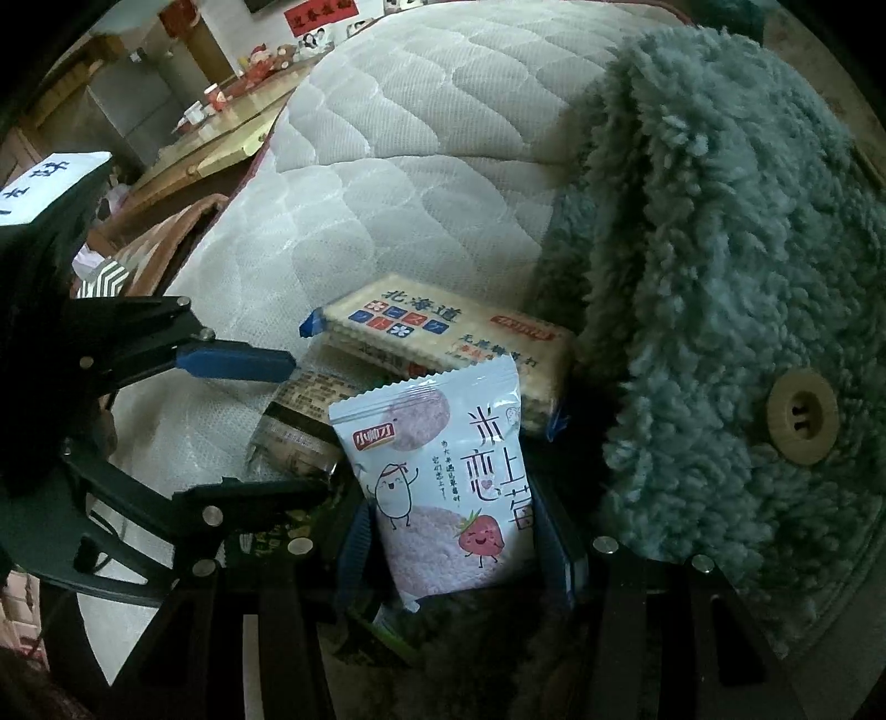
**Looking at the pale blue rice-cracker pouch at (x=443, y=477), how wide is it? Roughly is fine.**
Approx. 0.05 m

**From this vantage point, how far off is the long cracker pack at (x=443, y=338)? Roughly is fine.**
Approx. 0.13 m

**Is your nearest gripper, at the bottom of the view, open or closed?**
It is partly open, with its jaws on either side of a snack packet.

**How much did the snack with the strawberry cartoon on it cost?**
I can't tell from the photo.

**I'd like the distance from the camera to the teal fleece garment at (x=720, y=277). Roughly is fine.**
Approx. 0.07 m

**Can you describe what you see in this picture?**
Black gripper jaws with blue pads are around wrapped snacks on a pale quilted surface, next to a fluffy garment with a button, with a cluttered room behind.

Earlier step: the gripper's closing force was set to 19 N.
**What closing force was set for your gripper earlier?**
19 N.

